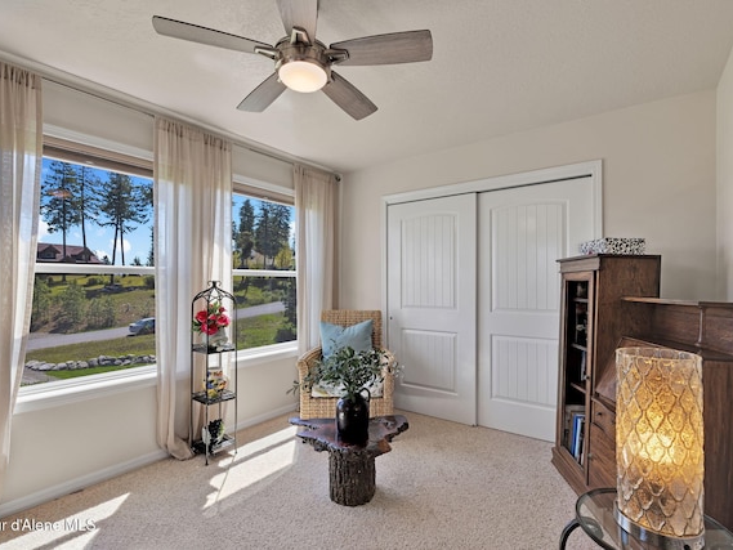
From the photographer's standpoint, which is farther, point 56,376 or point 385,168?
point 385,168

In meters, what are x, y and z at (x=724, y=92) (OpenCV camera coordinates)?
(2.12, -1.08, 2.24)

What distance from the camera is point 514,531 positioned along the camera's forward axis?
1.99 meters

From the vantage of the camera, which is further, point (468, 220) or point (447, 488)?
point (468, 220)

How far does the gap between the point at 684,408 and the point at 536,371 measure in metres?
2.20

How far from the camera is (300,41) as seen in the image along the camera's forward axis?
5.28 feet

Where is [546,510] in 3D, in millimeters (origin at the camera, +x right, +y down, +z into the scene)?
(1018, 1327, 2159)

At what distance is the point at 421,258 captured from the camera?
3.83 meters

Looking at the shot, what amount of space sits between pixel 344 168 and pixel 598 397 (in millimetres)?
3169

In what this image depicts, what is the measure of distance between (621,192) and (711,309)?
51.5 inches

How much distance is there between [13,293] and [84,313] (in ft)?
1.63

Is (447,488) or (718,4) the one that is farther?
(447,488)

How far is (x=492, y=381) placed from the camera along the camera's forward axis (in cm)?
341

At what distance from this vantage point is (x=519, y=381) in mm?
3258

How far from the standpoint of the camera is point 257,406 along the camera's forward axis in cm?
354

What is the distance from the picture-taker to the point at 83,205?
2608mm

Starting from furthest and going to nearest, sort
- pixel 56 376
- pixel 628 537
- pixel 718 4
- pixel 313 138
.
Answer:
pixel 313 138 > pixel 56 376 > pixel 718 4 > pixel 628 537

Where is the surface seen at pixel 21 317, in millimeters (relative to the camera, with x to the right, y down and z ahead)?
(-1905, 234, 2185)

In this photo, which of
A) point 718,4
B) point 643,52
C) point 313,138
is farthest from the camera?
point 313,138

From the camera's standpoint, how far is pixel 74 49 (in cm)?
209

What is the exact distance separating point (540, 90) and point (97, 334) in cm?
338

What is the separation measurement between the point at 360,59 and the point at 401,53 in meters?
0.19

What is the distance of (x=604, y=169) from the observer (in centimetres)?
284
